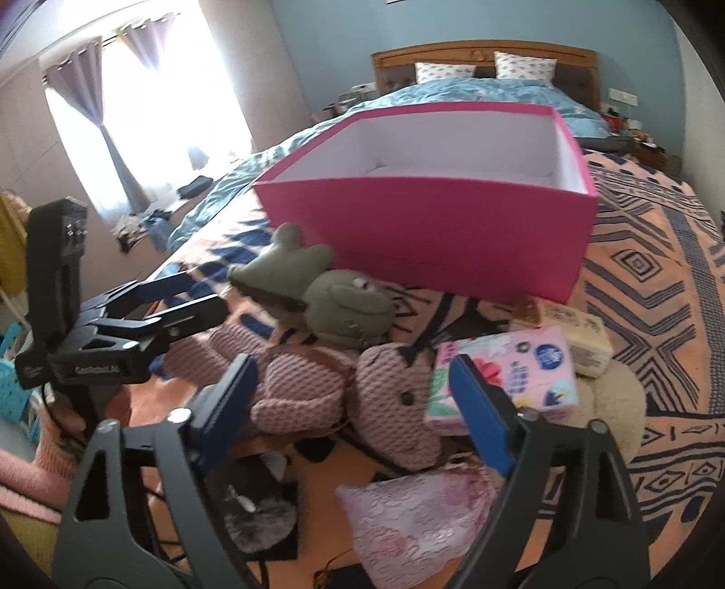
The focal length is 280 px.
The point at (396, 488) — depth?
It's roughly 11.5 centimetres from the lens.
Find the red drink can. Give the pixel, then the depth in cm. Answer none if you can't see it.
none
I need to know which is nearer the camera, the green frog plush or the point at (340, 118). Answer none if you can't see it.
The green frog plush is nearer.
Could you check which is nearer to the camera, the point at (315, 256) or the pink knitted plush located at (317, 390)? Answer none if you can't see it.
Pretty sure it's the pink knitted plush located at (317, 390).
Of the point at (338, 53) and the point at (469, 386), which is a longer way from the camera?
Farther: the point at (338, 53)
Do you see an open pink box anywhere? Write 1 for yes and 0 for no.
1
